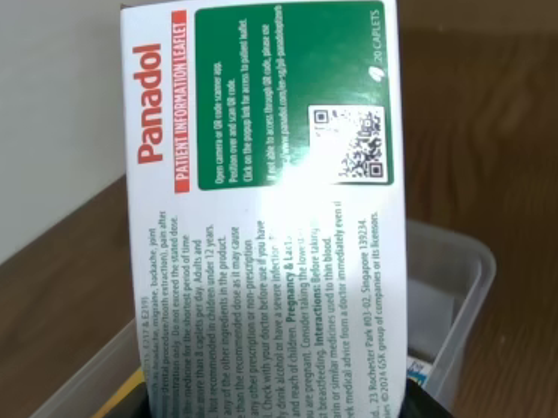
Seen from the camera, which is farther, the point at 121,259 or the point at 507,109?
the point at 507,109

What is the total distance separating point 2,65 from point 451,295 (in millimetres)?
404

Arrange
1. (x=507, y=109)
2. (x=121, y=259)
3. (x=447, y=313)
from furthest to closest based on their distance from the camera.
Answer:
(x=507, y=109)
(x=121, y=259)
(x=447, y=313)

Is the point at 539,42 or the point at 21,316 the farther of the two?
the point at 539,42

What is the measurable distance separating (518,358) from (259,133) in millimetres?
273

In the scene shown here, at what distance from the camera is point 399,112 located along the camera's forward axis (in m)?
0.083

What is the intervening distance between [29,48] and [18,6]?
0.034 m

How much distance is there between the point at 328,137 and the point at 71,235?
1.467ft

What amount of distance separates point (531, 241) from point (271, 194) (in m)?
0.343

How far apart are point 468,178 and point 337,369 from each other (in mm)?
399

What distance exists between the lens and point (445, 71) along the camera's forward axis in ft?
2.055

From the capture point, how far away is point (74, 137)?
0.487m

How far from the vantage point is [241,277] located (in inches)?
3.20

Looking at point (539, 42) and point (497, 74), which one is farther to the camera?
point (539, 42)

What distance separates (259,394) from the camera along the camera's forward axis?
7.9 cm

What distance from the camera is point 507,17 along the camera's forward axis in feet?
2.246

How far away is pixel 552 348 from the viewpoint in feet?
0.959

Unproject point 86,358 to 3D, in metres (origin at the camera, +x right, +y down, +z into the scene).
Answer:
(-0.140, 0.109, 0.345)

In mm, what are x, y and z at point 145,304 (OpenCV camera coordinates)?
(-23, 16, 82)

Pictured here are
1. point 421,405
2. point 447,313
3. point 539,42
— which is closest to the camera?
point 421,405

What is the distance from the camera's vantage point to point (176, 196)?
8.3 cm

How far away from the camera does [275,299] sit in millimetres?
81

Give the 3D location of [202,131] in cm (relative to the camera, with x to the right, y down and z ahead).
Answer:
(-1.3, -1.3, 8.5)
